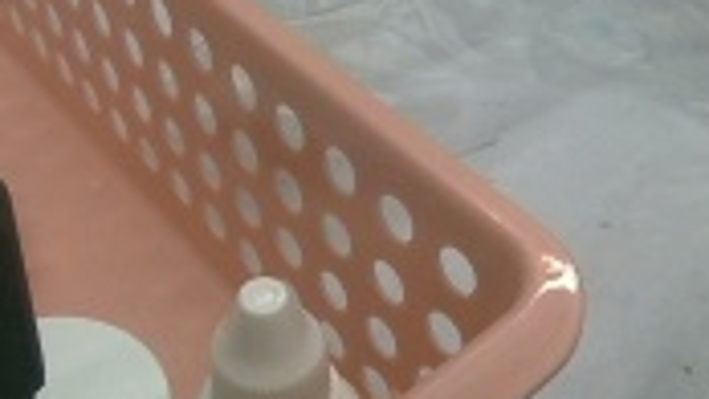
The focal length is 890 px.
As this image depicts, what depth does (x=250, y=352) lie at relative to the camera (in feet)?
0.379

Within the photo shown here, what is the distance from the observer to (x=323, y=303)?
0.598ft

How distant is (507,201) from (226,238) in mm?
94

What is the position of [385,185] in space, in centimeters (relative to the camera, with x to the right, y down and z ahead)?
(0.5, -0.2, 14.7)

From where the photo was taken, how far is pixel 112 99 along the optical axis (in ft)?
0.760

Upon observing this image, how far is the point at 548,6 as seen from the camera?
1.042 feet

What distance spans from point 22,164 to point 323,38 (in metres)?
0.105

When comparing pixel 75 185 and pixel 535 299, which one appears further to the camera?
pixel 75 185

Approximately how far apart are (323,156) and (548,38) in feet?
0.555

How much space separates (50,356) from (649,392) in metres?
0.134

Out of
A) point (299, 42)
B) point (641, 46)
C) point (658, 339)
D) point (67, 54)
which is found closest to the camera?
point (299, 42)

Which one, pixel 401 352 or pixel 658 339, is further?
pixel 658 339

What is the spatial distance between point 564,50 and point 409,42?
5.3 centimetres

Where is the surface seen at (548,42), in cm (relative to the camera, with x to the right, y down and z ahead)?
(6.7, -5.3, 30.2)

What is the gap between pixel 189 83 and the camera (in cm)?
19.1

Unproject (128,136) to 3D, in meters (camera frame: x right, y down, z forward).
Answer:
(-0.058, -0.016, 0.234)

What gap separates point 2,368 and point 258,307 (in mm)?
38

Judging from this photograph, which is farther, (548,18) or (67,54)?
(548,18)

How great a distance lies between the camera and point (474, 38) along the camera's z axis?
303 mm

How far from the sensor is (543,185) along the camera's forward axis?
0.253 m

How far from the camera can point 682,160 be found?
26.2cm

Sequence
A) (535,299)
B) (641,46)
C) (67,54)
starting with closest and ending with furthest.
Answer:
(535,299), (67,54), (641,46)

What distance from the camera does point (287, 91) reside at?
0.160 meters
